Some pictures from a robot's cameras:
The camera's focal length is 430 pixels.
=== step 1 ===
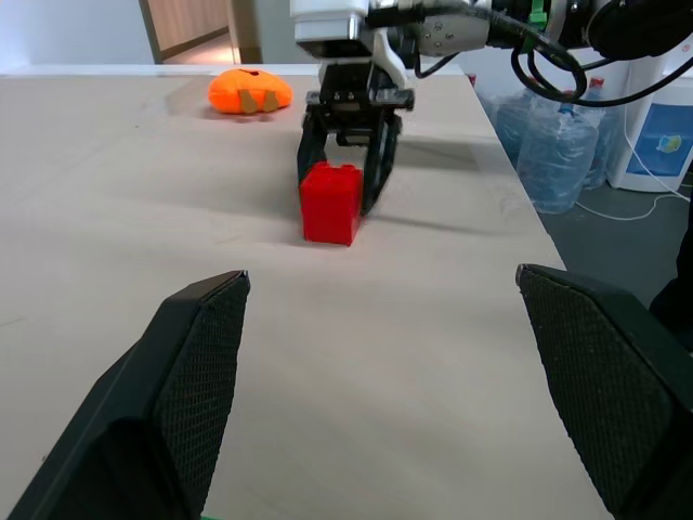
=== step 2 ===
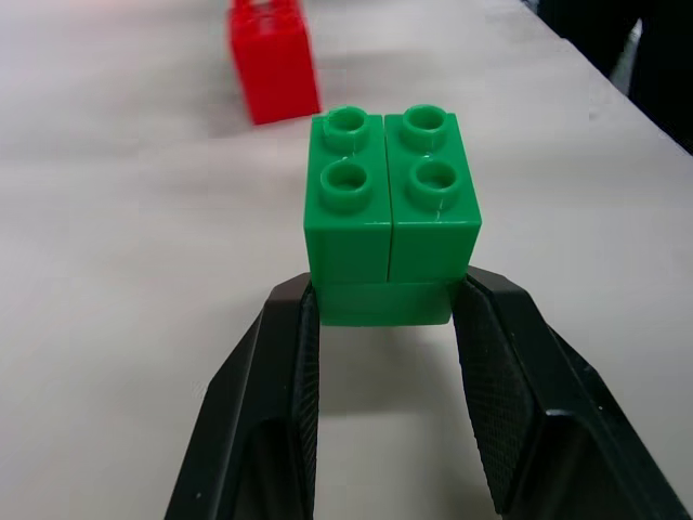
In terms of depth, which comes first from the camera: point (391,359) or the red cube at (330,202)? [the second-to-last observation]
Point (391,359)
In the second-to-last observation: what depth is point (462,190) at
0.329 meters
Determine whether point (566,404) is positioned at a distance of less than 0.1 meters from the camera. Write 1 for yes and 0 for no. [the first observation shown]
1
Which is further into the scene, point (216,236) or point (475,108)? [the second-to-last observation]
Point (475,108)
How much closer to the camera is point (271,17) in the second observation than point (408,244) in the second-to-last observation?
0.103 meters
